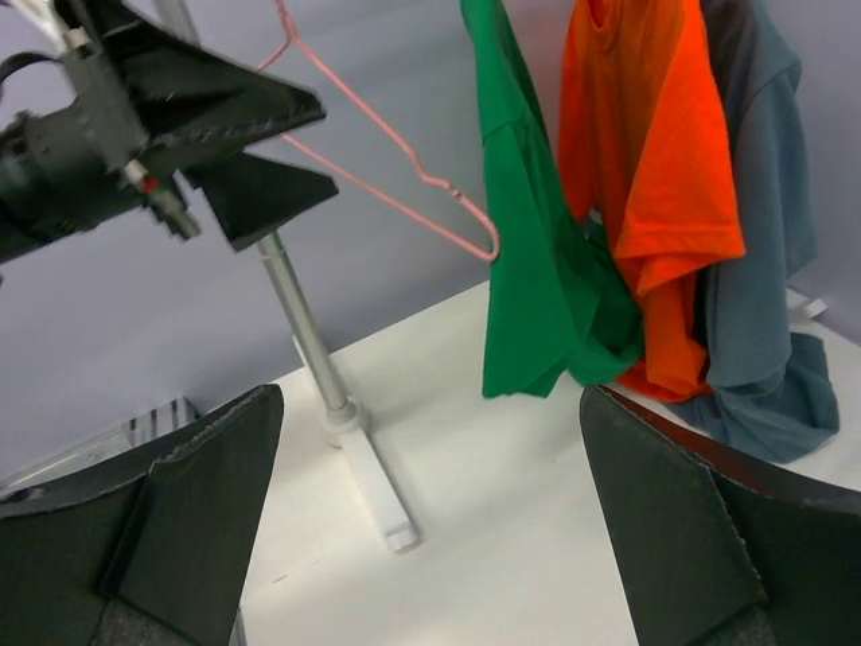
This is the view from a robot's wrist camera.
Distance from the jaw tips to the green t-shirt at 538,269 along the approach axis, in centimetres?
17.9 centimetres

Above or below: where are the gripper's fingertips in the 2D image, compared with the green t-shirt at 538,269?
below

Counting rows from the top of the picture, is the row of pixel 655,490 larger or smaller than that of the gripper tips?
larger

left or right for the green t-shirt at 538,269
right

